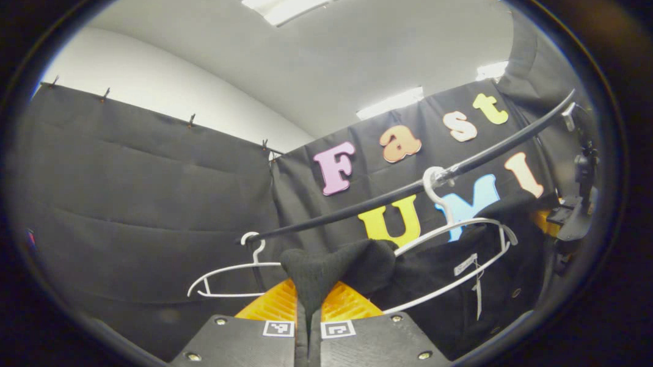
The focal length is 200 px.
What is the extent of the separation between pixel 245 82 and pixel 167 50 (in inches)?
46.39

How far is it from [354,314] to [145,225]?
34.35 inches

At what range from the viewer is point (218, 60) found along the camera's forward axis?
1.514 meters

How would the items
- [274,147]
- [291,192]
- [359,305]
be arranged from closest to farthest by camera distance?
[359,305] < [291,192] < [274,147]

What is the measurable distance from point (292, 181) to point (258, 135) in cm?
83.5

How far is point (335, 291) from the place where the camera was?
4.00 inches

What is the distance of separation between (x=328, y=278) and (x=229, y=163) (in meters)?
1.175

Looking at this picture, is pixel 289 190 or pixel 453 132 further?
pixel 289 190

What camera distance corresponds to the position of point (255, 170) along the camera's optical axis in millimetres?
1253

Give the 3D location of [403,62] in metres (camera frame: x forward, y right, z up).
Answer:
(1.906, 1.046, 1.718)

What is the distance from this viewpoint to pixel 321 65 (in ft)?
6.252

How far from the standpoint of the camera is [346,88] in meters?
2.320

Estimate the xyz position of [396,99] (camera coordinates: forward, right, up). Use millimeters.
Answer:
(2536, 1085, 1398)

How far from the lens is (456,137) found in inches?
36.00

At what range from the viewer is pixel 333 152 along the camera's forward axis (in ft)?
4.105

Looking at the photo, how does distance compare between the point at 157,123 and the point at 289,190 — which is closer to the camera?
the point at 157,123

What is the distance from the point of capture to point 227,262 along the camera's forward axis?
766mm
